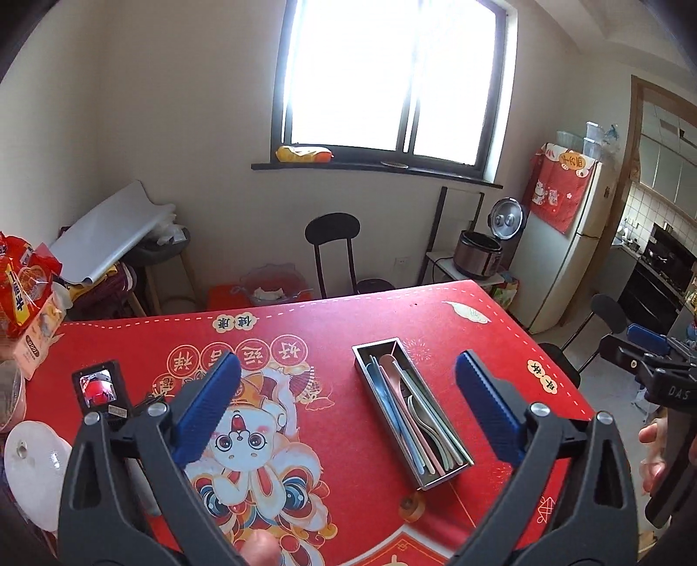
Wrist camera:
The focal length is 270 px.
Less than 700 mm from the camera: is that where pixel x=571, y=352 is? Answer yes or no.
No

Quick one: depth of pixel x=398, y=237? Answer in mm. Just the number.
1559

Work out how far pixel x=267, y=198 is from the camera's viewpoint. Answer in mm. Just the number.
1170

Estimate the distance that separates pixel x=169, y=326 and pixel x=533, y=360. Answer in mm. Just the number.
884

